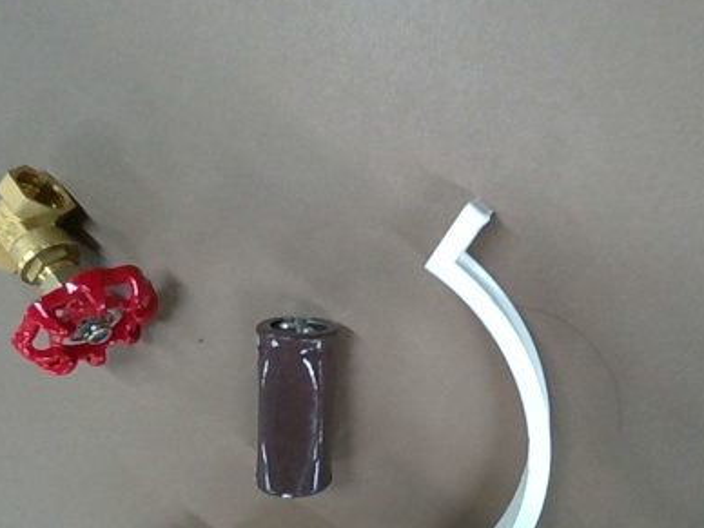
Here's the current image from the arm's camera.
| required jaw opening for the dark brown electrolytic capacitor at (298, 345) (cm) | 2.4 |
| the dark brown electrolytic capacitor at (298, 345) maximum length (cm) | 6.5 |
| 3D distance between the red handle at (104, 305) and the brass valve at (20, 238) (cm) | 4.7 |
